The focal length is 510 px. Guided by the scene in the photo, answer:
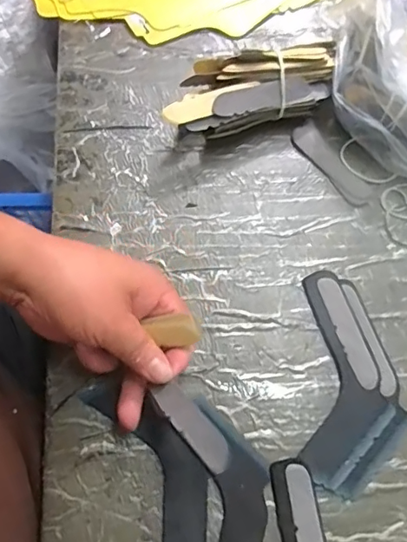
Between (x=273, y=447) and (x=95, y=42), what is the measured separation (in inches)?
14.65

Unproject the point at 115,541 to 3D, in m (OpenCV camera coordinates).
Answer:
(-0.057, 0.170, 0.341)

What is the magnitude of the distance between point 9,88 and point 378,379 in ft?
1.871

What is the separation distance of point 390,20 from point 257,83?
0.107 m

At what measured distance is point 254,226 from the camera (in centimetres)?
41.0

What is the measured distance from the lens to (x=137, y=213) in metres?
0.406

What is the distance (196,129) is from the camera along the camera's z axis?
388mm

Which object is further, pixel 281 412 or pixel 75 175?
pixel 75 175

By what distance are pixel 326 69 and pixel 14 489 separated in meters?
0.386

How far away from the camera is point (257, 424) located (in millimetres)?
368

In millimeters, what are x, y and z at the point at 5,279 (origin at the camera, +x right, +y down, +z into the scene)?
(-119, 4, 303)

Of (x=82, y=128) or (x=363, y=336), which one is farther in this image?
(x=82, y=128)

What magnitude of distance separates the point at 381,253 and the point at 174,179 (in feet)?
0.572

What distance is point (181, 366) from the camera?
327mm

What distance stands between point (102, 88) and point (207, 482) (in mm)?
325

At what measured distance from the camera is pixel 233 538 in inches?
13.60

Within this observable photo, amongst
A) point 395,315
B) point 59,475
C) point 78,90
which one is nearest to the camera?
point 59,475

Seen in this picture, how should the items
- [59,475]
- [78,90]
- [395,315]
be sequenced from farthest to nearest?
1. [78,90]
2. [395,315]
3. [59,475]

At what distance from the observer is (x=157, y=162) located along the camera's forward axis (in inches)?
16.56

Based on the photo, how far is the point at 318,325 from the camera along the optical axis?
388mm

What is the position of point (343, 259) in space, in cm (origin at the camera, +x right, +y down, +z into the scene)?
(10.8, -1.1, 40.3)

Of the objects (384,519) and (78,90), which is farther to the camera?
(78,90)

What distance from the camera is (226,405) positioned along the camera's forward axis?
0.370m
